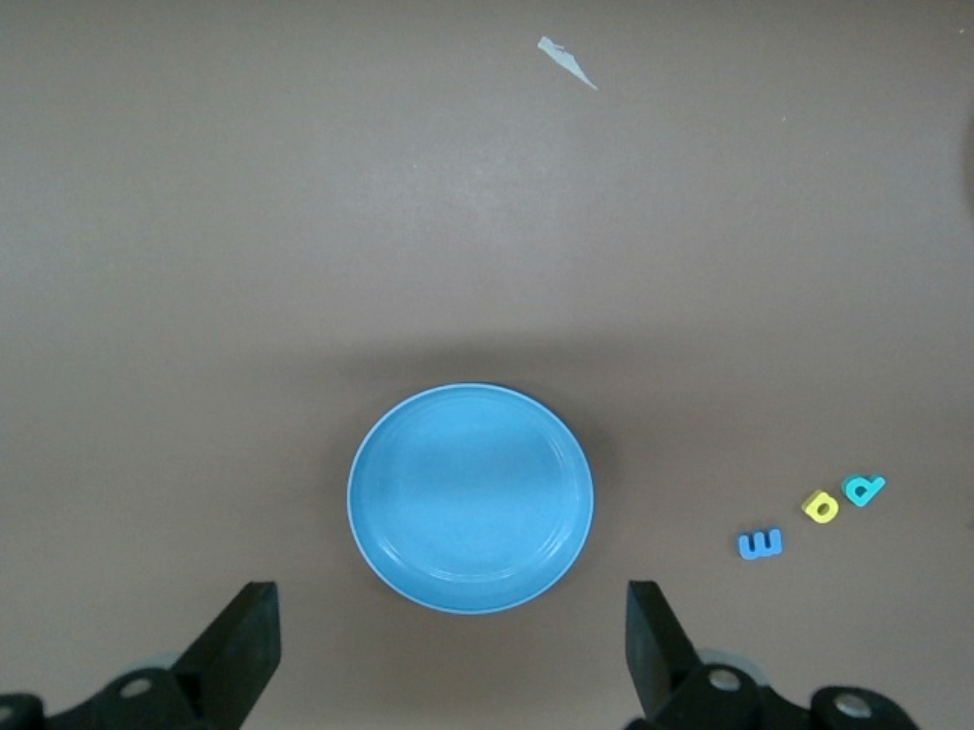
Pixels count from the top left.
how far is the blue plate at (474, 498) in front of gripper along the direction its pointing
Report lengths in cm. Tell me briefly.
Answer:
Estimated 32.2 centimeters.
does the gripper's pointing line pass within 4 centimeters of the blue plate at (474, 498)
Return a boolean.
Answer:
False
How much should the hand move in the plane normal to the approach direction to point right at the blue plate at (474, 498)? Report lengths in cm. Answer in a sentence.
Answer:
Move the gripper 0.5 centimeters to the left and 7.1 centimeters down.
